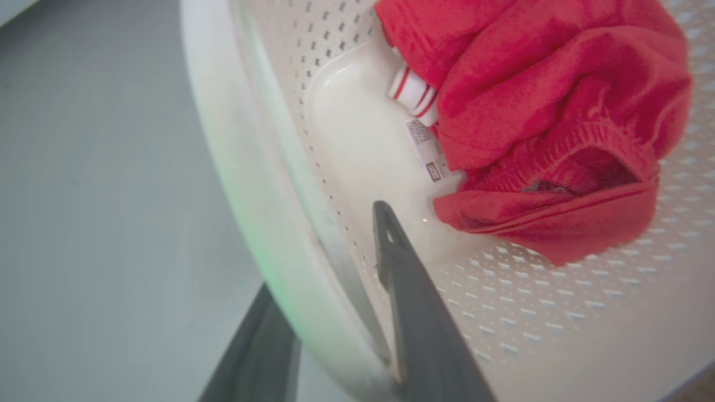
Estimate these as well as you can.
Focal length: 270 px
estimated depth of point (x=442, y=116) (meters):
0.222
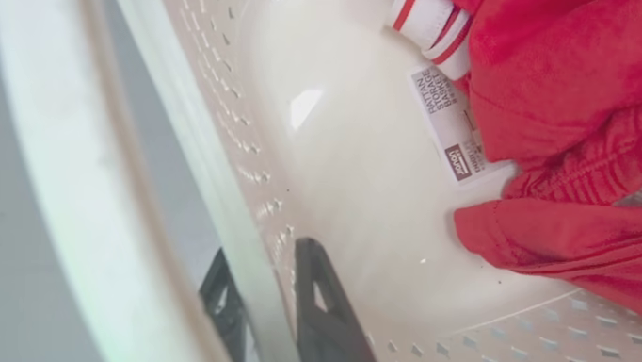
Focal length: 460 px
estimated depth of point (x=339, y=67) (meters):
0.265
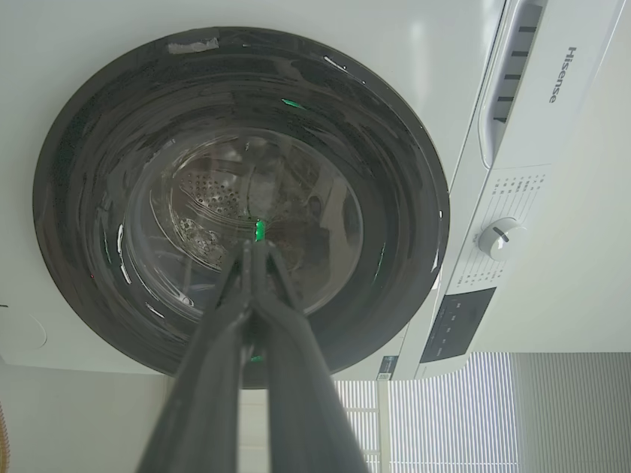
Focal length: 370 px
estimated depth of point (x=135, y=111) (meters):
0.354
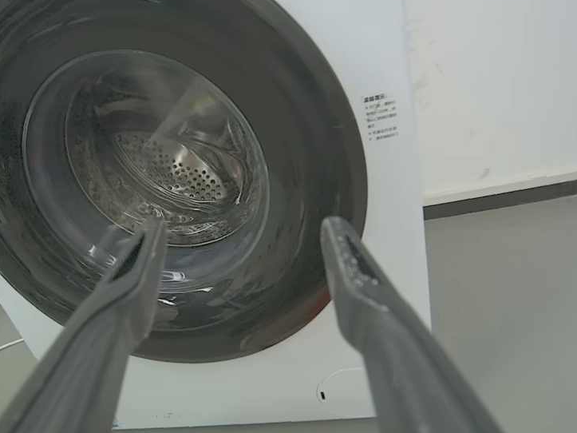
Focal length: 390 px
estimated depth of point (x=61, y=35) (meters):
0.352
